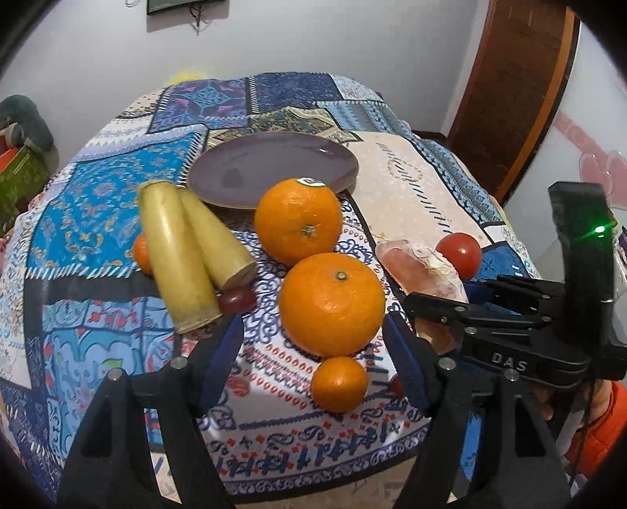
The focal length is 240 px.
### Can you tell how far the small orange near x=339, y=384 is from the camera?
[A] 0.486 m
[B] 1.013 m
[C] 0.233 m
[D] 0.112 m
D

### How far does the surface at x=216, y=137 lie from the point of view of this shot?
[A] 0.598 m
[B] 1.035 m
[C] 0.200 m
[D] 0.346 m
D

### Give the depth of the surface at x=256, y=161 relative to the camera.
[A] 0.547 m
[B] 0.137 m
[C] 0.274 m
C

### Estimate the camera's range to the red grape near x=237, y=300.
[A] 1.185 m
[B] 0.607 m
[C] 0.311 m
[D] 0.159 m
D

